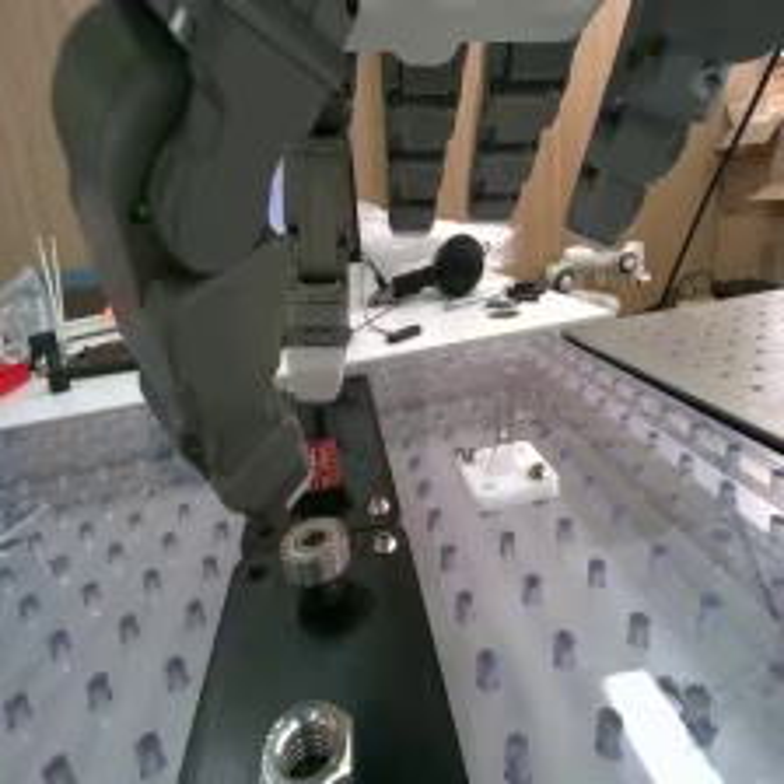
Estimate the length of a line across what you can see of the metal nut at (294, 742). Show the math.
Actual size ≈ 1.8 cm
Opposite edges: (264, 742), (351, 742)
Apparent size = 351 − 264 = 87 px
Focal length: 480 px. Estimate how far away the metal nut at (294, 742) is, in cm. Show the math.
Distance = focal length × actual size ÷ apparent size = 480 × 1.8 ÷ 87 = 9.9 cm
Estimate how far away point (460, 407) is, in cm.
31.9
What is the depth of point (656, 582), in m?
0.162
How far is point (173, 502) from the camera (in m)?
0.260
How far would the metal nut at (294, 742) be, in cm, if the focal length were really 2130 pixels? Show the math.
Distance = focal length × actual size ÷ apparent size = 2130 × 1.8 ÷ 87 = 44.1 cm
